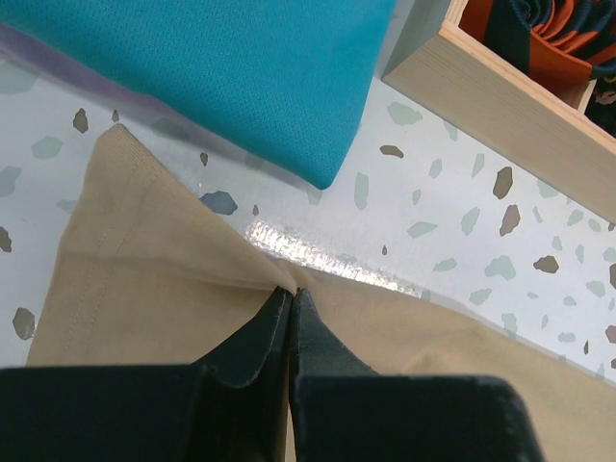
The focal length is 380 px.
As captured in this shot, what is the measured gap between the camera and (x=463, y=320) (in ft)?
0.697

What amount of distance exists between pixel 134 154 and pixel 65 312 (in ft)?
0.247

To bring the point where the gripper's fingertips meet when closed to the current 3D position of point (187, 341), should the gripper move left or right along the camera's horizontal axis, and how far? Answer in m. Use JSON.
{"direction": "left", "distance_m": 0.051}

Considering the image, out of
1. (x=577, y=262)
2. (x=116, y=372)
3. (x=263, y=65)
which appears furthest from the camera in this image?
(x=577, y=262)

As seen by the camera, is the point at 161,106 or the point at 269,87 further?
the point at 161,106

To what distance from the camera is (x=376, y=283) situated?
20.3 centimetres

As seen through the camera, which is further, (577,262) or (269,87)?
(577,262)

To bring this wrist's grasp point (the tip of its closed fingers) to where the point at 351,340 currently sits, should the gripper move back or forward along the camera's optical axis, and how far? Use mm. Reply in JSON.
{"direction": "forward", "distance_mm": 44}

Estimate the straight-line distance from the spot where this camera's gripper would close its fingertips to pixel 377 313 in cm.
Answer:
6.5

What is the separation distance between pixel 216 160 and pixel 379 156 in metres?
0.085

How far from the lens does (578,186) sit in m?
0.219

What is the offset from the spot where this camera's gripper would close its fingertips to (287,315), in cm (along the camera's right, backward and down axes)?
(0.0, 3.6, 0.0)

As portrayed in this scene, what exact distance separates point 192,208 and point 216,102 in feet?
0.191

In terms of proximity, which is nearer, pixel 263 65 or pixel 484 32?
pixel 263 65

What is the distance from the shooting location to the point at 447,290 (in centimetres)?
21.4

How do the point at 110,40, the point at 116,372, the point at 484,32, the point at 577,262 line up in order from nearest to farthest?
the point at 116,372, the point at 110,40, the point at 484,32, the point at 577,262

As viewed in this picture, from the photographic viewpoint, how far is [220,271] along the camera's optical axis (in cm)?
17.2

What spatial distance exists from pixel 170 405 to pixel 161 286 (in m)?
0.150

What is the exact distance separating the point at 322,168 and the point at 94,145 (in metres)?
0.102

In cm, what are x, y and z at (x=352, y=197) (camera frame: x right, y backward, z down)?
(2.0, -19.8, -1.9)

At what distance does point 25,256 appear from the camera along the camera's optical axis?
6.28 inches

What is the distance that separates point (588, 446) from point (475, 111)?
22.6cm

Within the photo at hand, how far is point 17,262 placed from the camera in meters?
0.159

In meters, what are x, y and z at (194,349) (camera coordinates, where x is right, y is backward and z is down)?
(-0.055, -0.174, 0.054)

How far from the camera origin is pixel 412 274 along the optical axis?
20.8cm

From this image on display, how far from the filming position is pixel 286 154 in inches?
5.89

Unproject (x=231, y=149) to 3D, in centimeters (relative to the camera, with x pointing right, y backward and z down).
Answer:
(-4.0, -18.1, -4.1)
